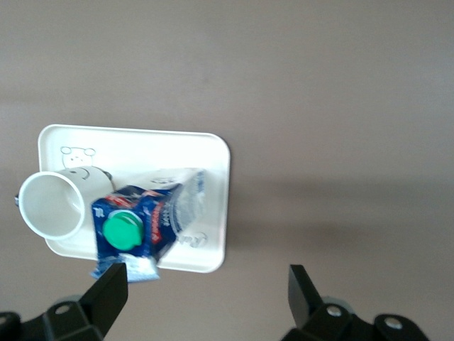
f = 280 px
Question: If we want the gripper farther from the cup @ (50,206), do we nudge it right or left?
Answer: Right

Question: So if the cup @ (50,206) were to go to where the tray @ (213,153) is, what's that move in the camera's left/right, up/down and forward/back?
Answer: Right: 24.2cm, up: 7.9cm, forward: 0.4cm

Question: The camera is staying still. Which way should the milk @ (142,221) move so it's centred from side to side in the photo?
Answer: Right

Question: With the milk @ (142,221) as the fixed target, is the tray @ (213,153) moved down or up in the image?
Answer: Down

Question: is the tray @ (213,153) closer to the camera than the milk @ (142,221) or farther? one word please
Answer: Farther

